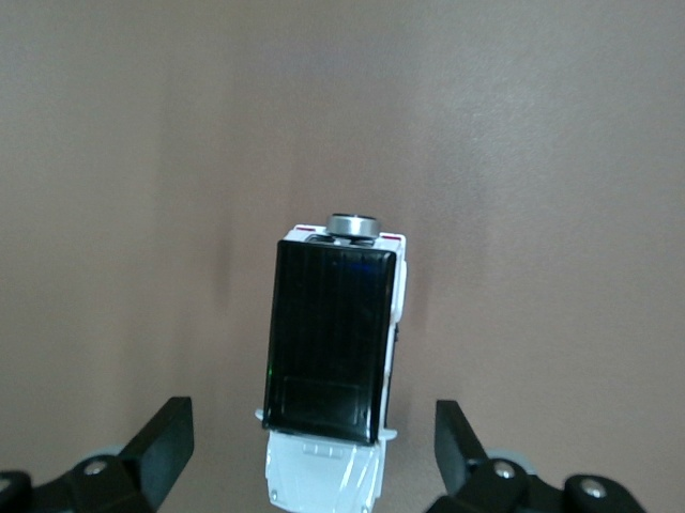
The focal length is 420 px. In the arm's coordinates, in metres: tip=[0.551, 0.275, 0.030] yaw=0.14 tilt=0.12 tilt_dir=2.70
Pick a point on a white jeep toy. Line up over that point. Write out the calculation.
White jeep toy: at (329, 363)
Spot straight below the gripper: (317, 408)
Error right in the image ≈ 0.009 m
Error up in the image ≈ 0.027 m
Image right, in the arm's axes = (cos(yaw), sin(yaw)) = (cos(0.14), sin(0.14)) = (0.990, 0.140)
Image up, in the arm's axes = (-sin(yaw), cos(yaw)) = (-0.140, 0.990)
Move = error right × image right + error up × image up = 0.009 × (0.990, 0.140) + 0.027 × (-0.140, 0.990) = (0.005, 0.028) m
Target = tip + move = (0.551, 0.275) + (0.005, 0.028) = (0.556, 0.303) m
Distance to move = √(0.005² + 0.028²) = 0.028 m
Lined up before the move (within 0.02 m)? 0.028 ≥ 0.02, so no
